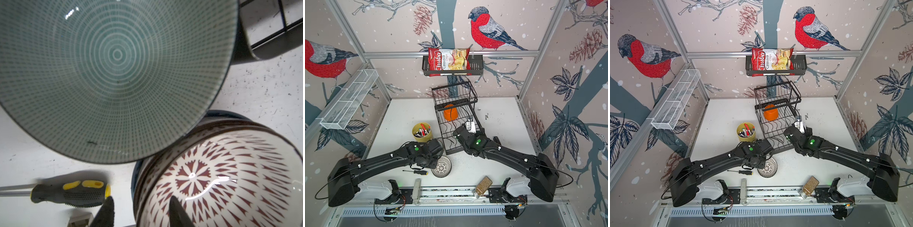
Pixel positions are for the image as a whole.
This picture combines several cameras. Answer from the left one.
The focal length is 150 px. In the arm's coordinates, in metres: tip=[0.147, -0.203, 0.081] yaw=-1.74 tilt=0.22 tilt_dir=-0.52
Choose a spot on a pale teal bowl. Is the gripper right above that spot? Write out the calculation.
Pale teal bowl: pixel (99, 66)
Going straight down, the gripper lands at: (139, 203)
Error right in the picture ≈ -0.026 m
Error up in the picture ≈ 0.081 m
Picture right, in the arm's axes = (cos(yaw), sin(yaw)) = (cos(-1.74), sin(-1.74)) = (-0.168, -0.986)
Picture up, in the arm's axes = (-sin(yaw), cos(yaw)) = (0.986, -0.168)
Move = error right * picture right + error up * picture up = -0.026 * (-0.168, -0.986) + 0.081 * (0.986, -0.168) = (0.084, 0.012) m
Goal = tip + move = (0.147, -0.203) + (0.084, 0.012) = (0.231, -0.191) m
Length of the move = sqrt(0.084^2 + 0.012^2) = 0.085 m
Lined up (within 0.02 m)? 0.085 >= 0.02, so no
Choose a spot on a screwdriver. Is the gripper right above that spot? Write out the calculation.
Screwdriver: pixel (68, 193)
Going straight down, the gripper lands at: (139, 203)
Error right in the picture ≈ -0.070 m
Error up in the picture ≈ -0.036 m, after correcting for the viewing angle (in raw pixels, the point is above the landing spot)
Picture right, in the arm's axes = (cos(yaw), sin(yaw)) = (cos(-1.74), sin(-1.74)) = (-0.168, -0.986)
Picture up, in the arm's axes = (-sin(yaw), cos(yaw)) = (0.986, -0.168)
Move = error right * picture right + error up * picture up = -0.070 * (-0.168, -0.986) + (-0.036) * (0.986, -0.168) = (-0.024, 0.075) m
Goal = tip + move = (0.147, -0.203) + (-0.024, 0.075) = (0.123, -0.128) m
Length of the move = sqrt((-0.024)^2 + 0.075^2) = 0.079 m
Lined up (within 0.02 m)? 0.079 >= 0.02, so no
